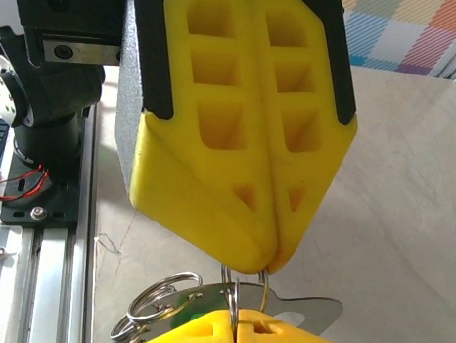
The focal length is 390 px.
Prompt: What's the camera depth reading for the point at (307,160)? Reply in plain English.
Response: The depth is 3.2 inches.

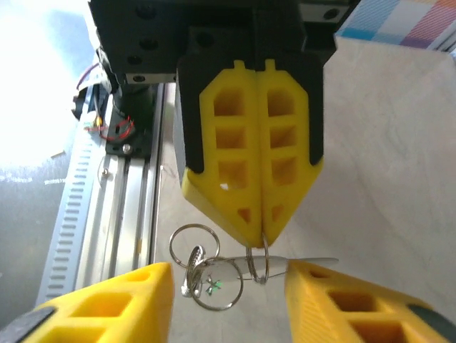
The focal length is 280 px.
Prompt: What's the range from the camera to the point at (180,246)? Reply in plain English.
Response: About 15.8 inches.

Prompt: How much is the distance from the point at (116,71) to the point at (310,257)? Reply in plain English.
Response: ~15.8 inches

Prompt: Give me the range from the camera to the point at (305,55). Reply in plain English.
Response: Approximately 3.8 inches.

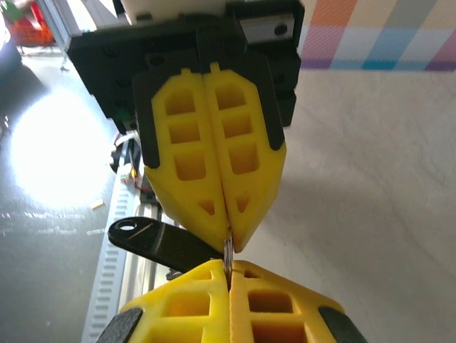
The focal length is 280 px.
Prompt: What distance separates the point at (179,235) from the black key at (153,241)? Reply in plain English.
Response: Close to 0.4 inches.

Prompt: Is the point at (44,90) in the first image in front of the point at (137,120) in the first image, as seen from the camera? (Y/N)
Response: N

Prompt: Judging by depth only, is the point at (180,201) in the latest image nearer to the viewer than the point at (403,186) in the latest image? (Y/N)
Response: Y

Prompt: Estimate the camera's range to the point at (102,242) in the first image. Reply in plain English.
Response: The depth is 14.9 inches.

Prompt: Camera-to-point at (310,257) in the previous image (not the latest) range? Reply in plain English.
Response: About 17.0 inches.

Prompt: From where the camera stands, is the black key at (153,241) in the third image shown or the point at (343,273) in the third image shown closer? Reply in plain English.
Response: The black key at (153,241) in the third image shown is the nearer one.

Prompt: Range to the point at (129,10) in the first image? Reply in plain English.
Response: The camera is 3.3 inches from the point at (129,10) in the first image.

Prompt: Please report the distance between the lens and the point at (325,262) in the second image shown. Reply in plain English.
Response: Somewhere near 17.0 inches.

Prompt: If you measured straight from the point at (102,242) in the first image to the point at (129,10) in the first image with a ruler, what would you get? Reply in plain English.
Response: ~13.0 inches

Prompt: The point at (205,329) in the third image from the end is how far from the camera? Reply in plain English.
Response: The depth is 3.2 inches.

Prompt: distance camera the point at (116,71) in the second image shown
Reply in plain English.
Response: 4.4 inches or so.

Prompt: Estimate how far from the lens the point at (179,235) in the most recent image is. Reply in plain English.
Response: That's 4.2 inches.

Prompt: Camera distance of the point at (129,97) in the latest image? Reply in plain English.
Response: 5.1 inches or so.

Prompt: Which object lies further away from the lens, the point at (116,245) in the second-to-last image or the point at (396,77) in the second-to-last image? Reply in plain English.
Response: The point at (396,77) in the second-to-last image is further.

